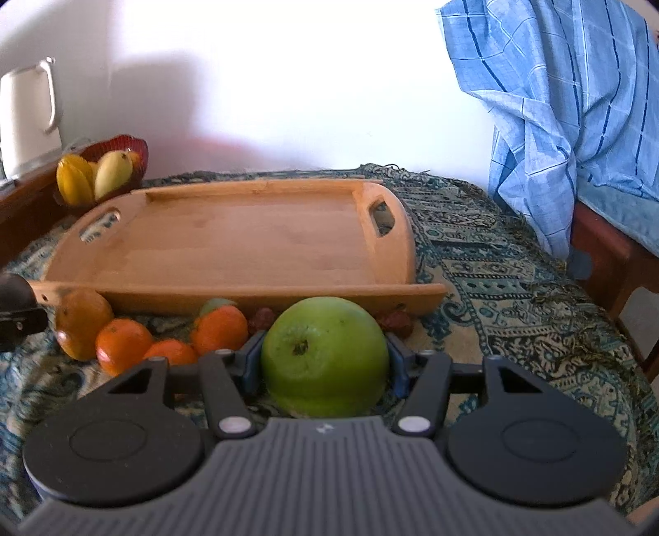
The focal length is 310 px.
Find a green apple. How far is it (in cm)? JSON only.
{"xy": [323, 354], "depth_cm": 10.3}
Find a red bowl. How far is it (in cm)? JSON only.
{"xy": [124, 142], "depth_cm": 52.0}
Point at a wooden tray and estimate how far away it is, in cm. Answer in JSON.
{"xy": [273, 244], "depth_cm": 29.1}
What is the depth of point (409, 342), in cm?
19.6
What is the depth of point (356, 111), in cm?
61.9
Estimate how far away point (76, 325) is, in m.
0.156
